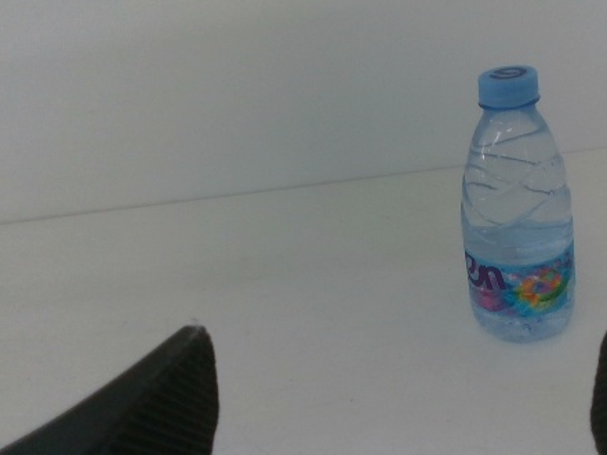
Euclidean distance to the bottle @ (518, 235) from fingertips: 232 millimetres
